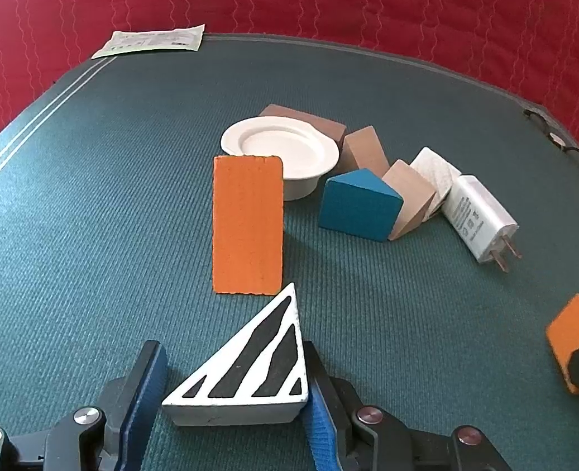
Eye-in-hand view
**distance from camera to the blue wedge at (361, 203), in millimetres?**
Around 165 mm

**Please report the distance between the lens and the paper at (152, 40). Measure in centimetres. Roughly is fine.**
Around 39 cm

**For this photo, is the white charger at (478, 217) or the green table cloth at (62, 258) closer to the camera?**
The green table cloth

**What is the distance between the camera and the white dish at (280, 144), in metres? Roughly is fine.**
Around 0.20 m

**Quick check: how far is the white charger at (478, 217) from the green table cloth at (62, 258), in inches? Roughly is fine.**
Around 9 in

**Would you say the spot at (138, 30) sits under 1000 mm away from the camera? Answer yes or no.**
Yes

